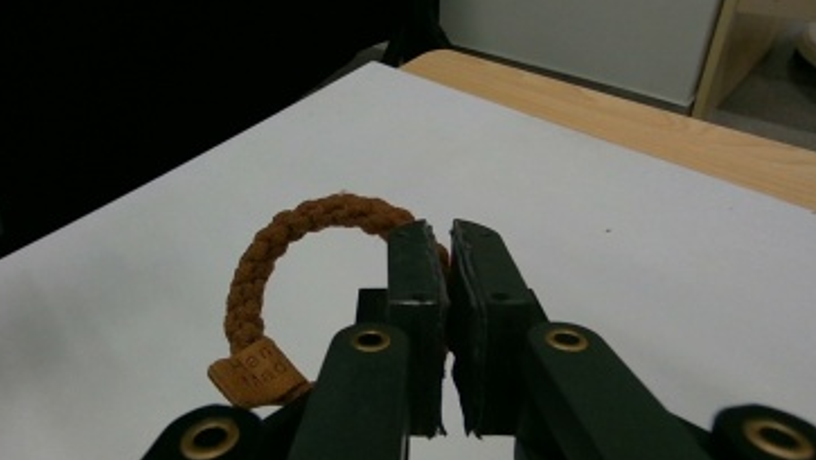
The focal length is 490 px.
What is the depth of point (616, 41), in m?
1.341
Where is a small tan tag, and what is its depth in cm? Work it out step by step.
Location: (258, 379)
Edge pixels: (226, 395), (290, 362)
Span in the image = sqrt((290 - 226)^2 + (395 - 362)^2) = 72 px
True span ≈ 1.1 cm
Distance = focal length * true span / span in the image = 490 * 1.1 / 72 = 7.5 cm
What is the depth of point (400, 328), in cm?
7.6
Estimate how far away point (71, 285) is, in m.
0.339
